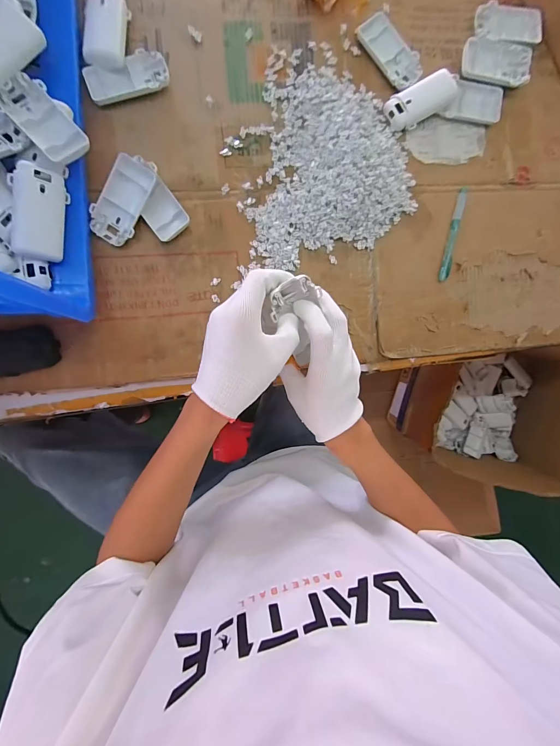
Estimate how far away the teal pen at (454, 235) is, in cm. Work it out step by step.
Opposite edges: (463, 187), (442, 282)
True span across the line of sight ≈ 13.5 cm
Span in the image = √((463 - 442)² + (282 - 187)²) = 97 px
Focal length ≈ 320 px
Depth = focal length · true span / span in the image = 320 · 13.5 / 97 = 44.5 cm
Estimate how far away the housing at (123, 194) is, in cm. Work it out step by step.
Opposite edges: (140, 157), (104, 241)
True span across the line of sight ≈ 10.8 cm
Span in the image = √((140 - 104)² + (241 - 157)²) = 91 px
Depth = focal length · true span / span in the image = 320 · 10.8 / 91 = 38.0 cm
